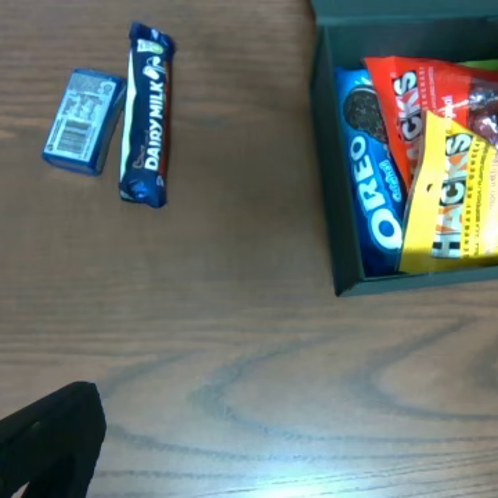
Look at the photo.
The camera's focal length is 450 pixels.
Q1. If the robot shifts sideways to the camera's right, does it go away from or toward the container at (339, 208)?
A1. Toward.

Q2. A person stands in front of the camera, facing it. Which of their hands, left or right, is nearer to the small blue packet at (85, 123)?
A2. Right.

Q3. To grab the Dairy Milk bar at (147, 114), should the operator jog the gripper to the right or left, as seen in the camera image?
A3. Left.

